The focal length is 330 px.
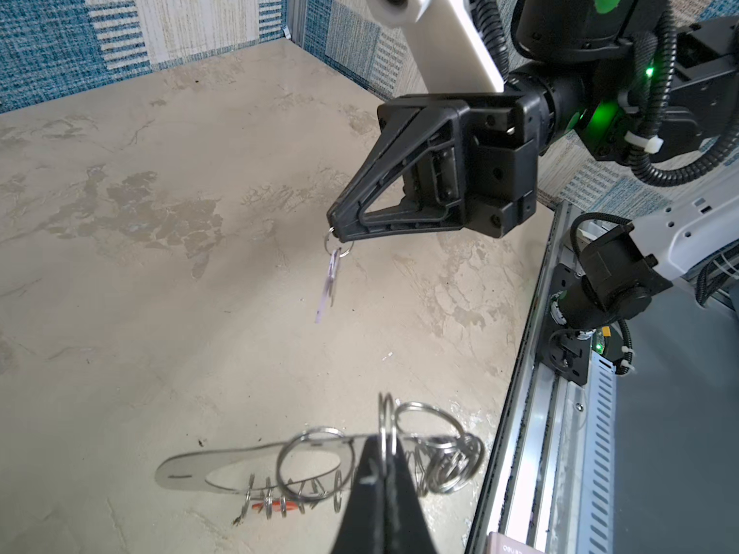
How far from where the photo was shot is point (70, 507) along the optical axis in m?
0.251

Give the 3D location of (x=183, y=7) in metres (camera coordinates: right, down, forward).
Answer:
(-0.314, -0.428, 0.551)

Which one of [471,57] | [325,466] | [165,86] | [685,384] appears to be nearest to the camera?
[471,57]

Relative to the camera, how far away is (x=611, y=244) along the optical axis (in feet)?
1.280

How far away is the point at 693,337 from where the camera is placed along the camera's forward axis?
53.0 cm

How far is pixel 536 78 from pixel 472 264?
331 millimetres

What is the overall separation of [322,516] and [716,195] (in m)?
0.478

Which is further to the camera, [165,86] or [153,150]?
[165,86]

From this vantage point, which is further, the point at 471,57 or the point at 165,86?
the point at 165,86

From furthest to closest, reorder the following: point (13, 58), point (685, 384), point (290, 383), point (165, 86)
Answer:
point (165, 86) → point (685, 384) → point (13, 58) → point (290, 383)

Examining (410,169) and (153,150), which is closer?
(410,169)

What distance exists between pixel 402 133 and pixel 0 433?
35.8 centimetres

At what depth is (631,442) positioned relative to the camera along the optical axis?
0.395 m

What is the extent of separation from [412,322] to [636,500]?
0.307 m

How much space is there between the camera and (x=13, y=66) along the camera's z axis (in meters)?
0.428

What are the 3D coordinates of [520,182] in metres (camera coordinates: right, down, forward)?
(0.082, -0.049, 0.172)

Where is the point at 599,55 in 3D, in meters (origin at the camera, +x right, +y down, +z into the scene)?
(0.129, -0.116, 0.172)

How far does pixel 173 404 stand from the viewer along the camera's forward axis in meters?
0.299

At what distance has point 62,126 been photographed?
0.430 metres

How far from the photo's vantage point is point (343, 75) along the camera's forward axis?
70.1 cm

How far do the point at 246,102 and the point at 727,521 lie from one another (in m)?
0.854

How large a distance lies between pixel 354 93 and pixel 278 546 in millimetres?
694

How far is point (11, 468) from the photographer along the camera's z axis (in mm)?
253
